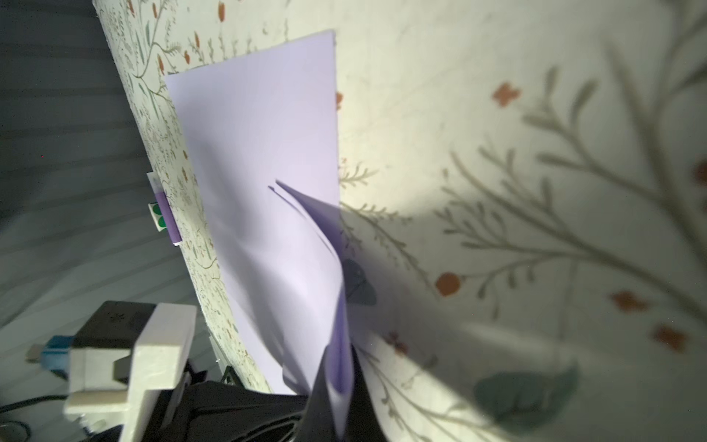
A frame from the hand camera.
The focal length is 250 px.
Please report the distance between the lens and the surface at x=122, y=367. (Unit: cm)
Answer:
11.2 cm
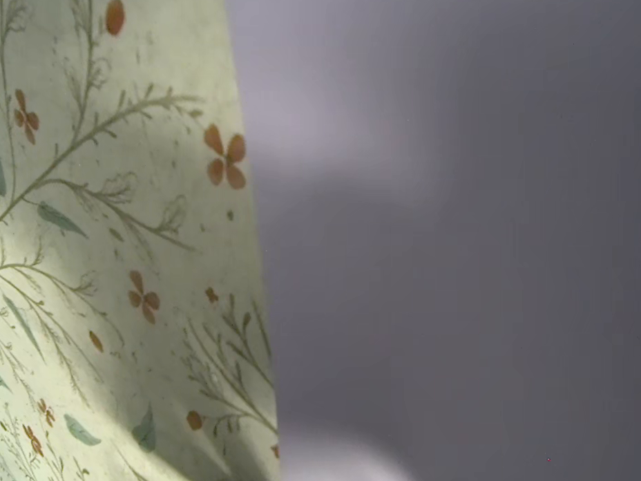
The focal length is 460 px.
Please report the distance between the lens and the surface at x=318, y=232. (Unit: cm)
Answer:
8.0 cm
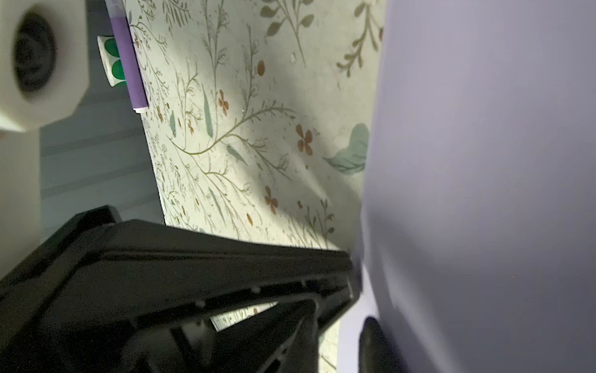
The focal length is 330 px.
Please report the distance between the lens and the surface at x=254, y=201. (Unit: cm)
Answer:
19.6 cm
